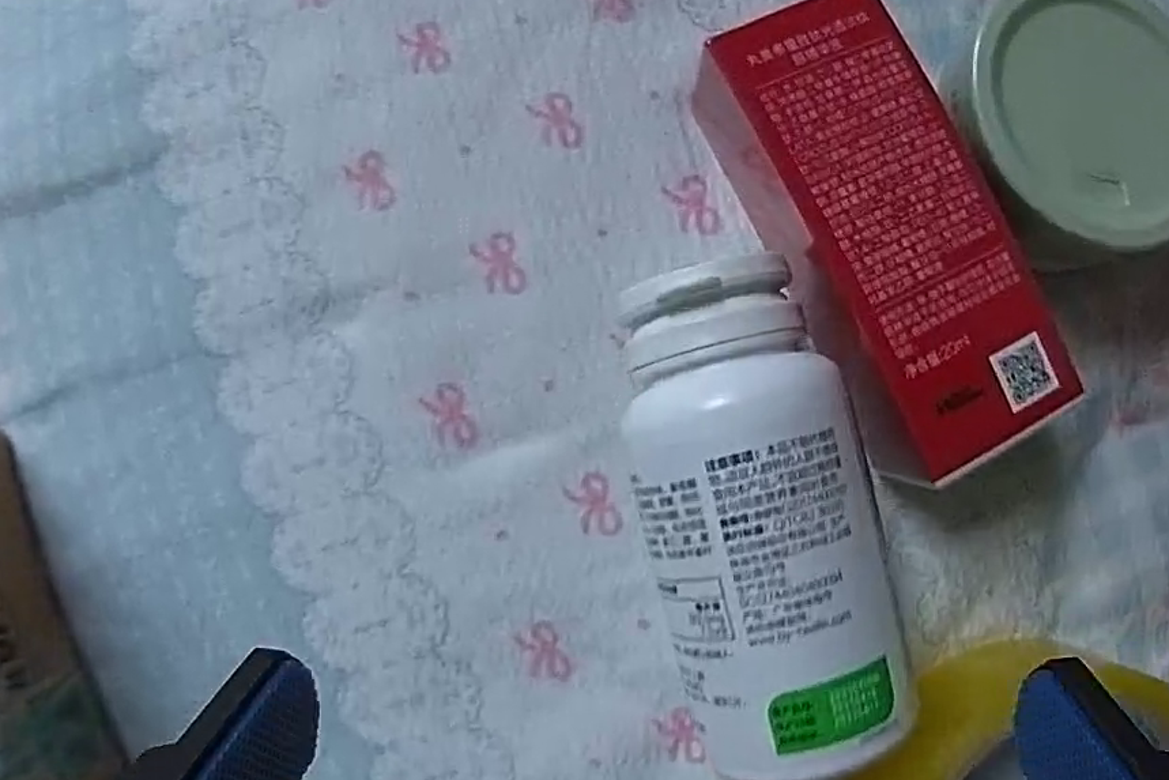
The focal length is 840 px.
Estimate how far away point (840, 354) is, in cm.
18.0
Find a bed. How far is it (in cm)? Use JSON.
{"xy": [395, 68], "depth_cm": 18.9}
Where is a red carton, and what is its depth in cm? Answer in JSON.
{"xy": [873, 230], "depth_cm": 16.0}
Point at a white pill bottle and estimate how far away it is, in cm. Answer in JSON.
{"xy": [758, 528], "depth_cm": 15.4}
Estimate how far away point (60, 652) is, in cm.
17.6
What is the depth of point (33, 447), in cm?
18.4
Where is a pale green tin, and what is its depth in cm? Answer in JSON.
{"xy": [1093, 116], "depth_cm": 16.4}
